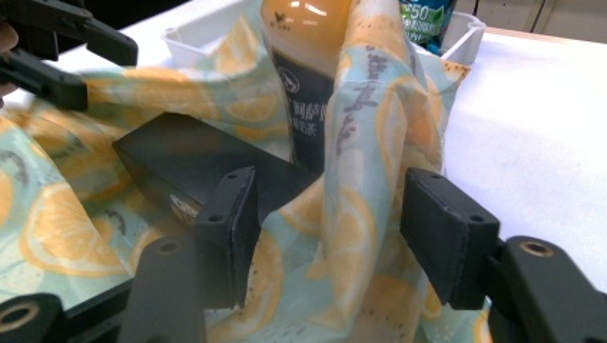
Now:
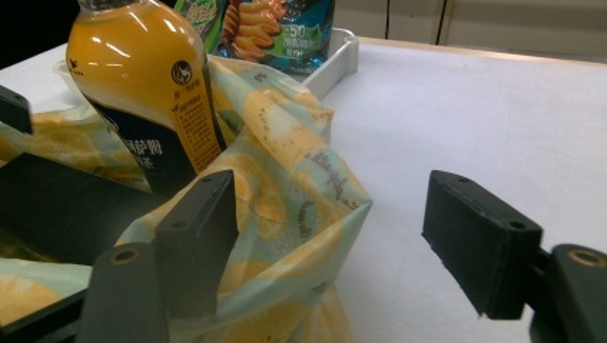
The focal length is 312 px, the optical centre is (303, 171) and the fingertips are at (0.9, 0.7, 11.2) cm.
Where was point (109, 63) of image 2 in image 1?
[306, 20]
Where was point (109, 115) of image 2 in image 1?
[296, 74]
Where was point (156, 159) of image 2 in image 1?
[320, 126]
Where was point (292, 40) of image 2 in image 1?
[412, 22]
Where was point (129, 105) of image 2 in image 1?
[325, 64]
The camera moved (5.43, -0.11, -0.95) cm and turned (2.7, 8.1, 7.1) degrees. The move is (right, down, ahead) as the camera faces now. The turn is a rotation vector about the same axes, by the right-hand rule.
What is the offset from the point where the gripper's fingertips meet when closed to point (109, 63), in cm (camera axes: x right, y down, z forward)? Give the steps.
Match in image 1: (306, 20)
Lens distortion: small
Without the rotation = (306, 20) rotated by (-2.7, -8.1, -7.1) degrees = (244, 39)
Shift in x = 244 − 109 = 135 px
Pixels from centre = 244 − 303 = -59 px
Depth = (focal length × move right − pixels from centre × move ahead) / shift = (312 × 5.43 − (-59) × (-0.95)) / 135 = (1694.16 − 56.05) / 135 = 1638.11 / 135 = 12.1 cm
Right of the camera = (x − centre x) × depth / focal length = (109 − 303) × 12.1 / 312 = -7.5 cm
Down from the camera = (y − centre y) × depth / focal length = (63 − 171) × 12.1 / 312 = -4.2 cm
Offset = (right, down, depth) − fingertips = (-7.5, -4.2, 12.1) − (0.9, 0.7, 11.2) = (-8.4, -4.9, 0.9) cm
If I closed now, would that point be between the fingertips? no
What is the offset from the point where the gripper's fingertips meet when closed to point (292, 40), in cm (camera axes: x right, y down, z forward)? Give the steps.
Match in image 1: (412, 22)
Lens distortion: small
Without the rotation = (412, 22) rotated by (-2.7, -8.1, -7.1) degrees = (346, 35)
Shift in x = 346 − 292 = 54 px
Pixels from centre = 346 − 303 = 43 px
Depth = (focal length × move right − pixels from centre × move ahead) / shift = (312 × 5.43 − 43 × (-0.95)) / 54 = (1694.16 − (-40.85)) / 54 = 1735.01 / 54 = 32.1 cm
Right of the camera = (x − centre x) × depth / focal length = (292 − 303) × 32.1 / 312 = -1.1 cm
Down from the camera = (y − centre y) × depth / focal length = (40 − 171) × 32.1 / 312 = -13.5 cm
Offset = (right, down, depth) − fingertips = (-1.1, -13.5, 32.1) − (0.9, 0.7, 11.2) = (-2.0, -14.2, 20.9) cm
If I closed now, would that point be between the fingertips? no
